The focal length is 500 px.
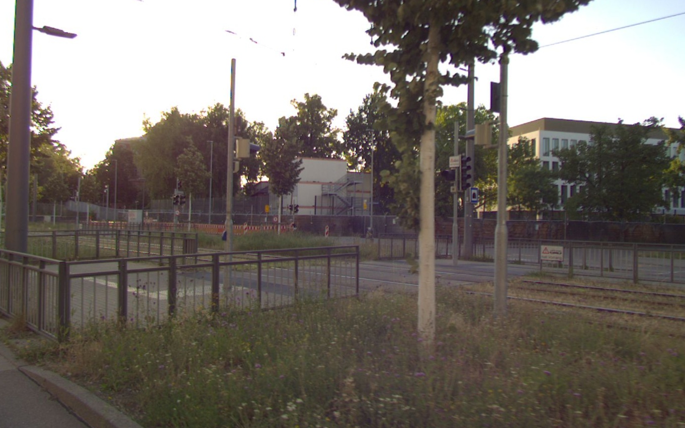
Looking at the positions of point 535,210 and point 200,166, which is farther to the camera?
point 535,210

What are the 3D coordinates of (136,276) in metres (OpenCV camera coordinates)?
(-4.85, 1.43, 11.49)

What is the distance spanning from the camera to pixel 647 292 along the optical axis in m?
10.7

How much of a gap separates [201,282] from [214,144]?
58.3 meters

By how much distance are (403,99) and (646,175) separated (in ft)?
173

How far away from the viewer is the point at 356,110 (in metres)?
66.2

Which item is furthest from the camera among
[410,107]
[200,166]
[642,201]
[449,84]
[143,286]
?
[642,201]

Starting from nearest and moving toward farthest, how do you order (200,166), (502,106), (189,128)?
(502,106), (200,166), (189,128)

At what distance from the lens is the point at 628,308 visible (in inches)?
348

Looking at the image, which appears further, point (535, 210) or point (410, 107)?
point (535, 210)

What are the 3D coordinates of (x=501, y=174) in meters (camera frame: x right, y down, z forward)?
(2.03, -0.49, 6.45)

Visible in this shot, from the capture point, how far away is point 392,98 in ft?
15.3

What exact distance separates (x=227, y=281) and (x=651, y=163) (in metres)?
50.1

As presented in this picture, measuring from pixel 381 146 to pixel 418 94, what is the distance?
62.7 m

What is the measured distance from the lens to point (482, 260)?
19.0 metres

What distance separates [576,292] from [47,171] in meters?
16.8

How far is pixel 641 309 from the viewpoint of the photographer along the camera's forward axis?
28.6ft

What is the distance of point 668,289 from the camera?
11.3m

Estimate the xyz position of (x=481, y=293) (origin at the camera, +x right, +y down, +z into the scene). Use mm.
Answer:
(2822, 1554, 10250)

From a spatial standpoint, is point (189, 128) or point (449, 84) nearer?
point (449, 84)

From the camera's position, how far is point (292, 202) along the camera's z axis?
59.5 metres

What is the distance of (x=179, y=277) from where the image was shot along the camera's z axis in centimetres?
1132

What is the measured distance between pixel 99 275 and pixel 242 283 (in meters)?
3.86
